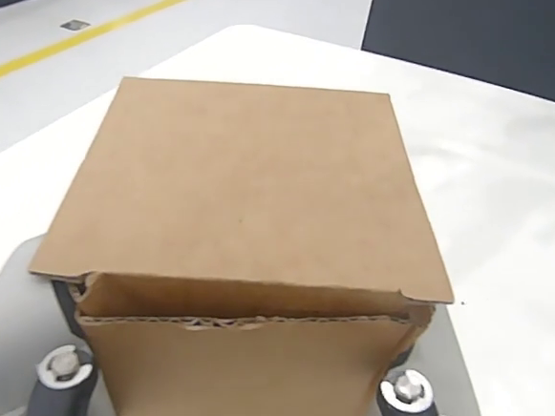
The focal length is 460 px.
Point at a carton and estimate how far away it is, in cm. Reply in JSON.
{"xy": [245, 261], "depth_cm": 9.4}
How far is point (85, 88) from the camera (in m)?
1.834
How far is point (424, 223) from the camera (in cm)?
10.3
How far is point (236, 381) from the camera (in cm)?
11.2
